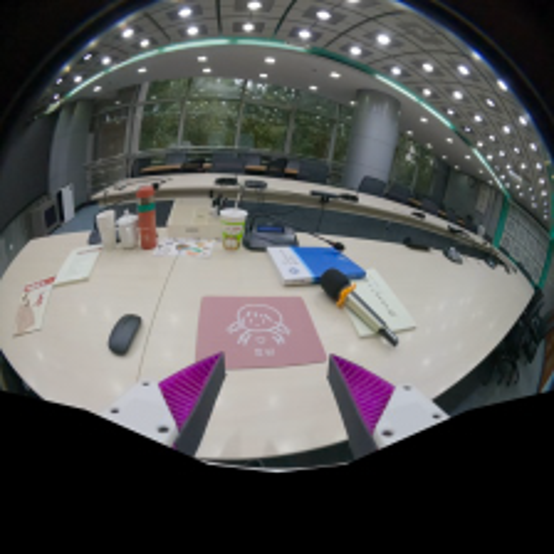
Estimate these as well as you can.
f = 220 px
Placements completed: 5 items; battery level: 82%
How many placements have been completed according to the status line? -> According to the status line, 5 items have been placed.
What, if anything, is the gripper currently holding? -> The gripper is not holding anything.
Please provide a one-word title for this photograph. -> Boardroom
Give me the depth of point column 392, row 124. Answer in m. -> roughly 3.05 m
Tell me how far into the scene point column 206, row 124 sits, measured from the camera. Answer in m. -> roughly 4.05 m
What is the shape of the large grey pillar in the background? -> The pillar is cylindrical.
